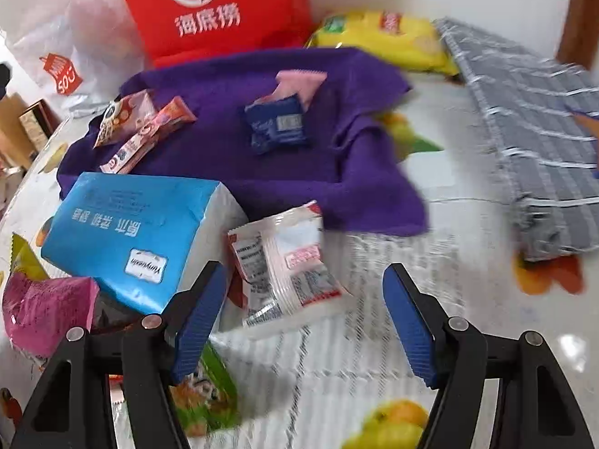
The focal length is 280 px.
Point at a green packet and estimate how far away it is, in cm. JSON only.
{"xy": [205, 399], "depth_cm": 11.3}
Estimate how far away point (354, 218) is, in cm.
18.2
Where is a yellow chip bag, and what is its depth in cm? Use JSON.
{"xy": [405, 41], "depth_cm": 28.8}
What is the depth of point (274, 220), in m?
0.18
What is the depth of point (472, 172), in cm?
20.0
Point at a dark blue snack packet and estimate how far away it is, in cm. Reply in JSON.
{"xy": [276, 123], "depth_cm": 23.3}
